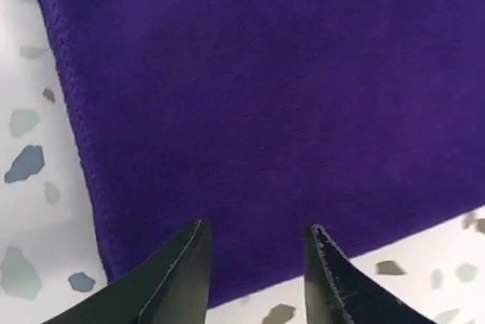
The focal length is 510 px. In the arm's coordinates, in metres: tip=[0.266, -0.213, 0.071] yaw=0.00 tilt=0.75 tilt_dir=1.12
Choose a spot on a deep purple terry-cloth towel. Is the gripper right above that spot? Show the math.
Deep purple terry-cloth towel: pixel (363, 59)
Where the gripper would land: (208, 191)
Gap right in the image ≈ 0.065 m
Gap up in the image ≈ 0.050 m
Image right, in the arm's axes = (cos(yaw), sin(yaw)) = (cos(0.00), sin(0.00)) = (1.000, 0.000)
Image up, in the arm's axes = (-sin(yaw), cos(yaw)) = (0.000, 1.000)
Move = gap right · image right + gap up · image up = 0.065 · (1.000, 0.000) + 0.050 · (0.000, 1.000) = (0.065, 0.050) m
New position = tip + move = (0.266, -0.213) + (0.065, 0.050) = (0.331, -0.163) m
Length of the move = √(0.065² + 0.050²) = 0.082 m
Lined up (within 0.02 m)? 0.082 ≥ 0.02, so no
